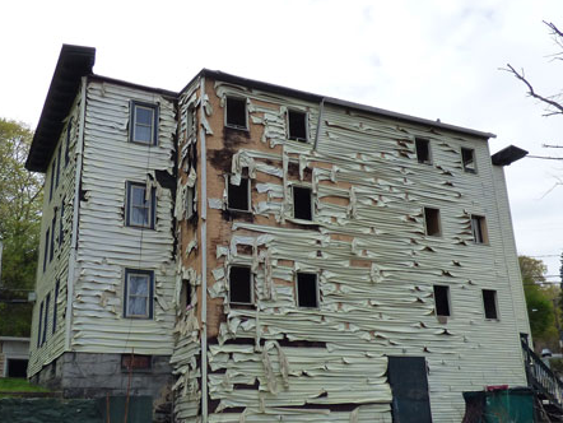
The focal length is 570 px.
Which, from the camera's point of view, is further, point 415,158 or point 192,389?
point 415,158

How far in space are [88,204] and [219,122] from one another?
15.7ft

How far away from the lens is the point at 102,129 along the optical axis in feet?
59.9

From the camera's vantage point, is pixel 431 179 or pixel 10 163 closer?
pixel 431 179

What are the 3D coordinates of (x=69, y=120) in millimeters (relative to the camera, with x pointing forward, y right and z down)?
(20284, -7604, -3257)

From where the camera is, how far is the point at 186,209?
17728 mm

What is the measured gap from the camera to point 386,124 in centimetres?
2127

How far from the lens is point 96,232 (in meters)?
17.1

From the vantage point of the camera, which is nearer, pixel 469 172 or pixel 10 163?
pixel 469 172

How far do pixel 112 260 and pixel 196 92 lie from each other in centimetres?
601

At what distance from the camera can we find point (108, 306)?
1660cm

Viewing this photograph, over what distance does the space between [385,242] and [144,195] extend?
26.6 feet

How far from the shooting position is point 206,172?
17.2 m

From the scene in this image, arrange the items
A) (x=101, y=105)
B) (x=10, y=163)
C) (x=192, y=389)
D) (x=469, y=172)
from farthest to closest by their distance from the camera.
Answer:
1. (x=10, y=163)
2. (x=469, y=172)
3. (x=101, y=105)
4. (x=192, y=389)

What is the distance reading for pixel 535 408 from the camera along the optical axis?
60.2 feet

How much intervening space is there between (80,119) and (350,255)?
965cm

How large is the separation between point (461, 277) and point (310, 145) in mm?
7145

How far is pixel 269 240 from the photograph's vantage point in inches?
684

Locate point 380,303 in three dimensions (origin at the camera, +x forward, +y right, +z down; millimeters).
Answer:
(18434, 3118, 2950)

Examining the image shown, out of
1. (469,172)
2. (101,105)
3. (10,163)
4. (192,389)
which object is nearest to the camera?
(192,389)

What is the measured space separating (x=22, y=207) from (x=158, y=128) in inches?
730

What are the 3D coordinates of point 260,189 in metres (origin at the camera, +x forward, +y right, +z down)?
(17.88, -0.68, -0.69)

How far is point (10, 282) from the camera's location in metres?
31.4
